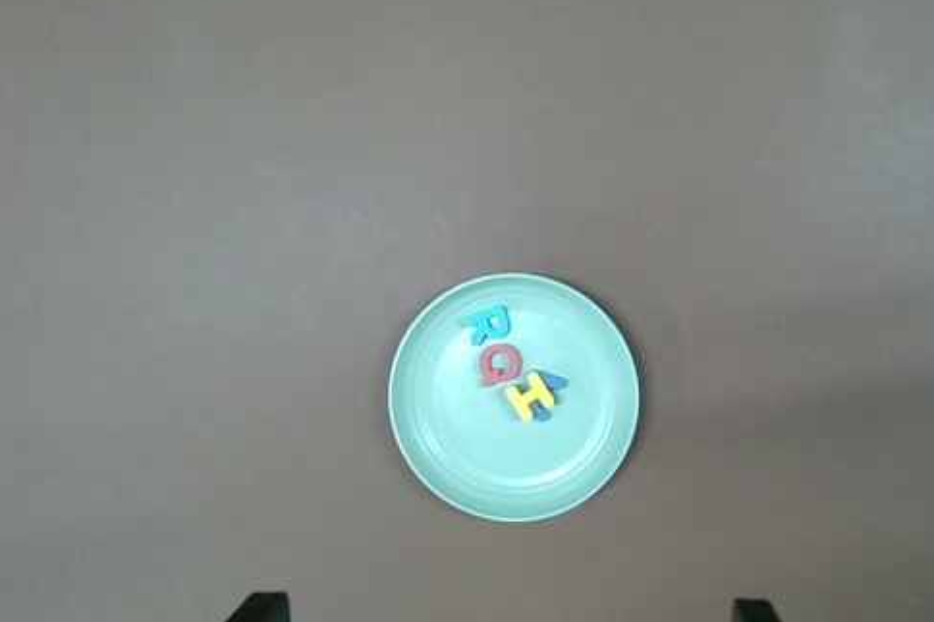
Looking at the pale mint green round plate located at column 521, row 456, how wide is it (centimeters)?
roughly 19.9 cm
